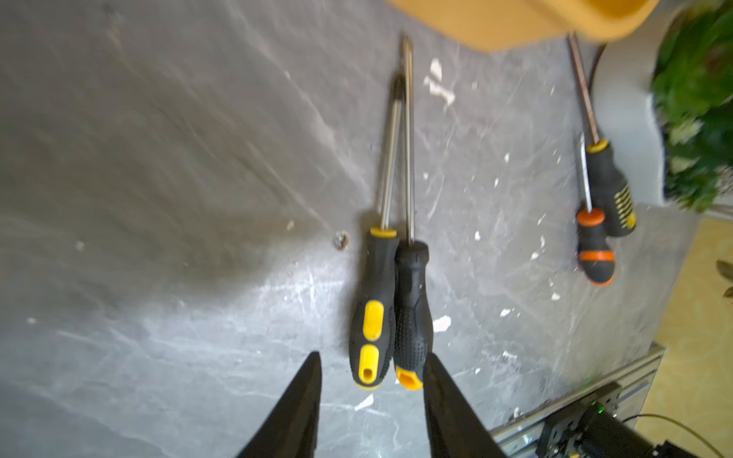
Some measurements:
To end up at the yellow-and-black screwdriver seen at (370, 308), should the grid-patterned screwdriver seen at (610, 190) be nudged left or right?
left

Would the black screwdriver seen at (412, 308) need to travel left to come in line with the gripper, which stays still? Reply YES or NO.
YES

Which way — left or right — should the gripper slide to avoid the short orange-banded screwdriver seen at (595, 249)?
left

